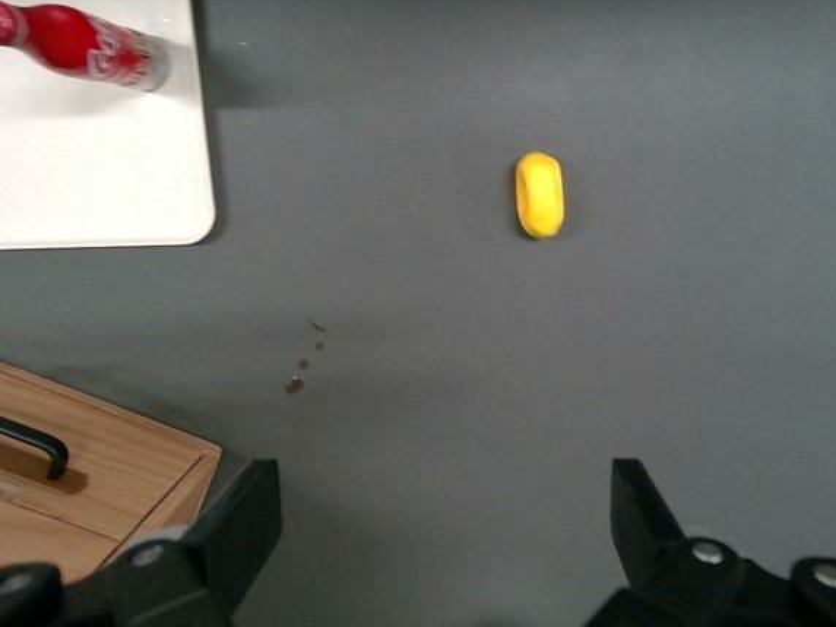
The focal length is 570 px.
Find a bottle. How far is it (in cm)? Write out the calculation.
Pixel: (79, 46)
Edge pixels: (70, 75), (92, 16)
Apparent size = sqrt((92 - 70)**2 + (75 - 16)**2) = 63 px
Real size ~ 4.9 cm
Distance from the camera = focal length * real size / apparent size = 570 * 4.9 / 63 = 44.3 cm
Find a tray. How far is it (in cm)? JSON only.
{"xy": [105, 167], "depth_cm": 55.6}
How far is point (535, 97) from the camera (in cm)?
55.8
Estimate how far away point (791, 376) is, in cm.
63.2
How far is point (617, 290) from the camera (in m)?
0.603
